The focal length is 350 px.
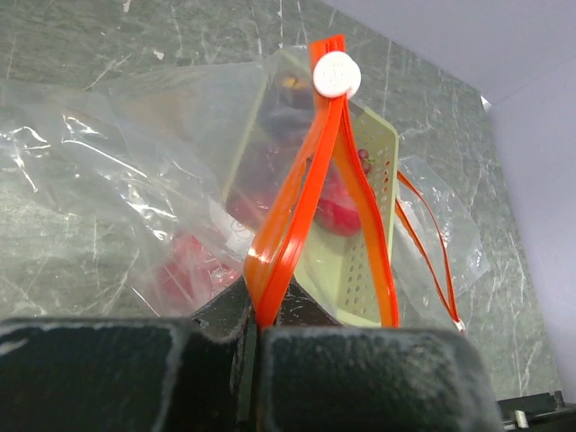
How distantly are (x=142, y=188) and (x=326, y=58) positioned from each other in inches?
12.01

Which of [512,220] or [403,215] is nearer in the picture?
[403,215]

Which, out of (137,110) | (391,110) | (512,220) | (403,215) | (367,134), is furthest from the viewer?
(512,220)

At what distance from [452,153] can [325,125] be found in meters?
0.702

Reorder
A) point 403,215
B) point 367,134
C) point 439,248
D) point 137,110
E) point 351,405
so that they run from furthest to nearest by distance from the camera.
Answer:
point 439,248
point 367,134
point 403,215
point 137,110
point 351,405

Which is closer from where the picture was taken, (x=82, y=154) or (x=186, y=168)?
(x=82, y=154)

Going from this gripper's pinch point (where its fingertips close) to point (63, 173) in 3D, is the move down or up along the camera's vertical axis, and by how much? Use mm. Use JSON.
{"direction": "up", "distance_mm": 62}

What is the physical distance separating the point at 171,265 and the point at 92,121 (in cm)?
17.5

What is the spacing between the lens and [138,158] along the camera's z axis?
1.276 ft

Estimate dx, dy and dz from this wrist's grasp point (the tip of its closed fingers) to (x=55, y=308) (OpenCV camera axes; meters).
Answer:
(-0.200, 0.058, 0.149)

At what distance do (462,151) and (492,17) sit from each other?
0.882 ft

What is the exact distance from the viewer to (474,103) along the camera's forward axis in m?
0.871

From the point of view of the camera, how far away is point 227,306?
0.298 feet

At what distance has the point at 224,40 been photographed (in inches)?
19.72

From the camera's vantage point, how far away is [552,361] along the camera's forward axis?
2.209ft

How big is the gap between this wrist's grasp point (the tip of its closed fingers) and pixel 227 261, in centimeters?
25.6

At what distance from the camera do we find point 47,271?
30.4 centimetres

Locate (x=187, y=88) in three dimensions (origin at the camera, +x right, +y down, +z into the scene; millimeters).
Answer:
(-127, -166, 449)

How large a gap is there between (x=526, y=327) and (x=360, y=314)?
0.460 metres

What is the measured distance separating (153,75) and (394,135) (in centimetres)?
32.8

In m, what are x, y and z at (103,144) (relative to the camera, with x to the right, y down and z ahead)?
(-0.195, -0.079, 0.373)

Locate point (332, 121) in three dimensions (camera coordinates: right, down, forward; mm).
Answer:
(16, -34, 123)

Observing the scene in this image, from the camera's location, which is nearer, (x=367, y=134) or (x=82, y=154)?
(x=82, y=154)

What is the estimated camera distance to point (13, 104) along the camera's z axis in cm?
33.3

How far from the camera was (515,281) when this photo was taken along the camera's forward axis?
69.8cm

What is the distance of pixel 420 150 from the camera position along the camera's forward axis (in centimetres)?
67.3

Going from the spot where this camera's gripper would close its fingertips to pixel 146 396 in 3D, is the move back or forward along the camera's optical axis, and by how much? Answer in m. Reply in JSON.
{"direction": "back", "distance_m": 0.112}
